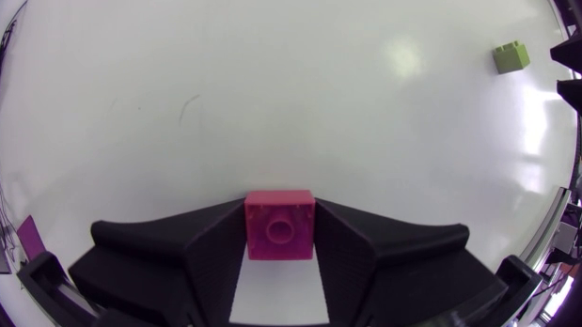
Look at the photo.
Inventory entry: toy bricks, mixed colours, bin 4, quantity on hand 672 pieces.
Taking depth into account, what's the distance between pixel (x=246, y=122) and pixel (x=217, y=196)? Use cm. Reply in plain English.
It comes to 4.5 centimetres.
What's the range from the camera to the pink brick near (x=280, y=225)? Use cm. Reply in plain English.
Its depth is about 9.1 centimetres.
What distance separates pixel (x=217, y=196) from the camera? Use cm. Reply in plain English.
Pixel (x=217, y=196) sits about 11.6 centimetres away.
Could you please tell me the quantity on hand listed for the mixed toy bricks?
672 pieces
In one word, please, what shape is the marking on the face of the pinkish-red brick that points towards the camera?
Circle
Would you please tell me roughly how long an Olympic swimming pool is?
An Olympic swimming pool is 50 metres long.
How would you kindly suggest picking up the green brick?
Grip it gently by opposite sides.
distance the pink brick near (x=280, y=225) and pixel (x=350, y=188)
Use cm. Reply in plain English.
I get 4.7 centimetres.
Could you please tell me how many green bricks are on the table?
There is one green brick on the table.
